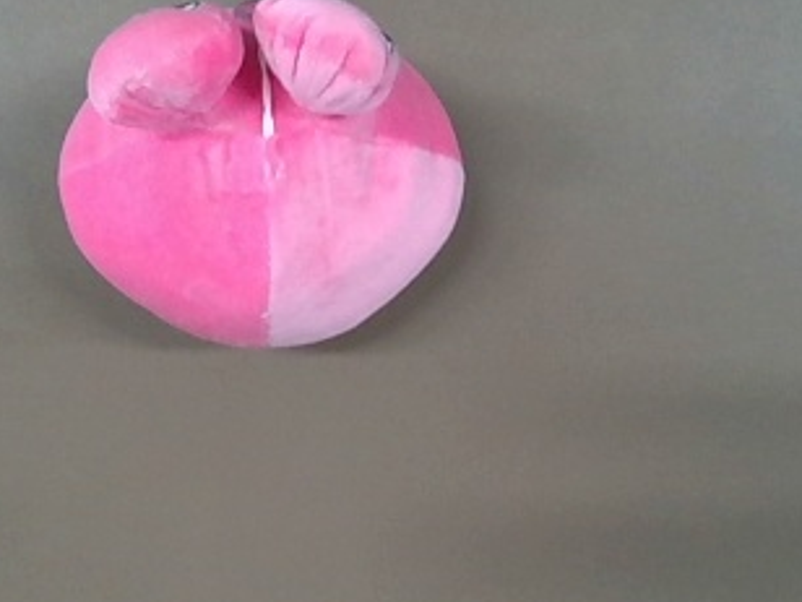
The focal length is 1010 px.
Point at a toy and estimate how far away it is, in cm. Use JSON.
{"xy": [266, 178], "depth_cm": 40.1}
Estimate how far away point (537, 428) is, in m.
0.567
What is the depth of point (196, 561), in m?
0.588
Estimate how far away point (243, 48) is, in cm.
37.2
